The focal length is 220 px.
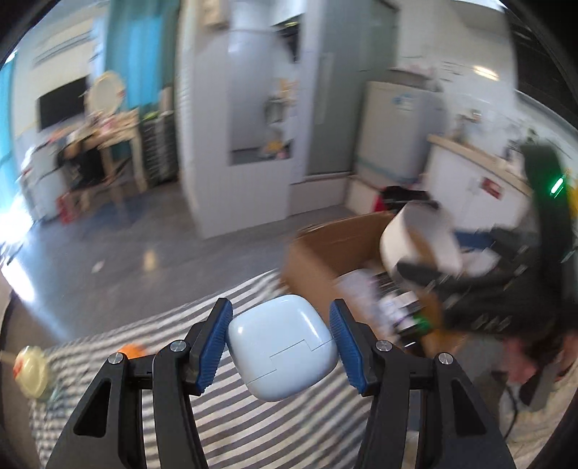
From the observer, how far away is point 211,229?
4.388 ft

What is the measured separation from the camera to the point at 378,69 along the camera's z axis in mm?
1159

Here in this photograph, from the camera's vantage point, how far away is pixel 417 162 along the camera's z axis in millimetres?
1191

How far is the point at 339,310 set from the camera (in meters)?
0.100

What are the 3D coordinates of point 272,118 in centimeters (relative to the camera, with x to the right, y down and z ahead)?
(-4.7, -78.5, 120.0)

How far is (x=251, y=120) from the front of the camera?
45.11 inches

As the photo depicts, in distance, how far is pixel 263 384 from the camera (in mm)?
82

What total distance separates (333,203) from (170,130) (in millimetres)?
1673

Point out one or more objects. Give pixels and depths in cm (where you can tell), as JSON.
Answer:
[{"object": "tape roll", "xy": [415, 238]}, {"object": "box", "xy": [325, 249], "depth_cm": 41.0}, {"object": "pale blue earbud case", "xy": [280, 346], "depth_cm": 9.0}, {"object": "striped cloth", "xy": [253, 426], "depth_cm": 20.4}]

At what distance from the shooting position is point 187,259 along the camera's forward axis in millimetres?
1179

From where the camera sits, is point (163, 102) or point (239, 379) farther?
point (163, 102)

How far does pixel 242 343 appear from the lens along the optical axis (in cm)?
9.1

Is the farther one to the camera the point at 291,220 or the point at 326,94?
the point at 291,220

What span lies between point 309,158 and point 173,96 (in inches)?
65.38

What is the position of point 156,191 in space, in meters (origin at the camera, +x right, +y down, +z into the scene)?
(-1.210, -0.540, 1.879)

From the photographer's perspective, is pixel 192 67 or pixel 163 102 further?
pixel 163 102

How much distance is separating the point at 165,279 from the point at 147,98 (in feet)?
6.767

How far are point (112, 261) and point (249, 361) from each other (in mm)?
1456
